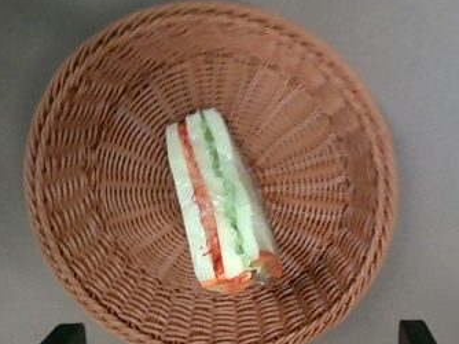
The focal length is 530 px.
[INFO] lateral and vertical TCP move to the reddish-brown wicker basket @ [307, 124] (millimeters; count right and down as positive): (12, -29)
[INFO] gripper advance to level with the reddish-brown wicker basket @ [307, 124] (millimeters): 284
